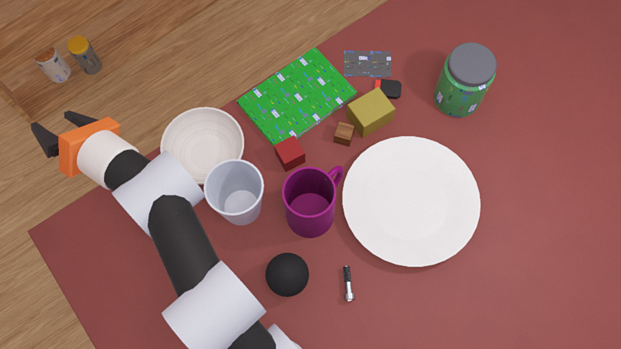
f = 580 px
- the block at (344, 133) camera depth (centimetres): 97.8
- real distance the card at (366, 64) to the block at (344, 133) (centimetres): 16.2
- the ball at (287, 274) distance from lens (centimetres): 85.7
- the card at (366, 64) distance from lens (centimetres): 105.9
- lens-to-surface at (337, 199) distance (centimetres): 96.8
